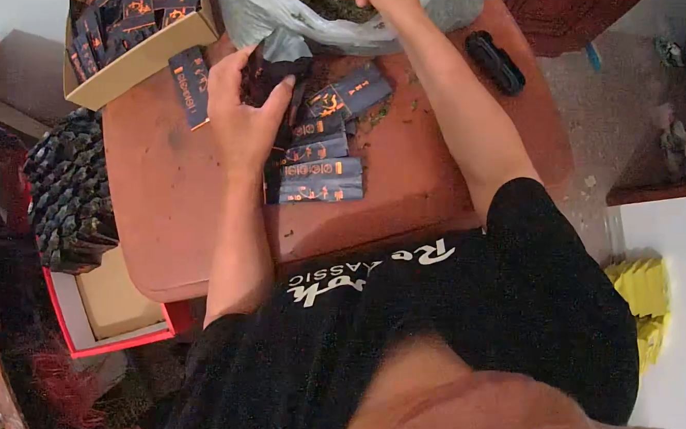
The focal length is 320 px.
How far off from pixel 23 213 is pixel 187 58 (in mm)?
592

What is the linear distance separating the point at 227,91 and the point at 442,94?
239mm

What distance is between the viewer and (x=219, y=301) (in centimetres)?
36.6

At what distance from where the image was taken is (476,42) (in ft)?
1.413

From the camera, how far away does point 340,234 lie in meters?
0.426

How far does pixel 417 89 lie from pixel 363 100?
88mm

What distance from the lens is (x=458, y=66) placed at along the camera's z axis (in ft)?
1.012

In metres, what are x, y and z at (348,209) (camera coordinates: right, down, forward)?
(0.007, -0.007, 0.421)

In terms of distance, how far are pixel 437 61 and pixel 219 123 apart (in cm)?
25.0

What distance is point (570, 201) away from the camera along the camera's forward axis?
4.391ft

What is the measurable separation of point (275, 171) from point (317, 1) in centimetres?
24.4

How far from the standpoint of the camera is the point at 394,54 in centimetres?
41.3

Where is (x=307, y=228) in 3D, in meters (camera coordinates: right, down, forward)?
(-0.047, 0.018, 0.422)

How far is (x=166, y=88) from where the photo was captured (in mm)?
433

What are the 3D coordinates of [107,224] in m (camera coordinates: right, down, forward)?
(-0.450, 0.021, 0.488)

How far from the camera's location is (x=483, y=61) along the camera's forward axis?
0.438m

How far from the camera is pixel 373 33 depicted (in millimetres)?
353
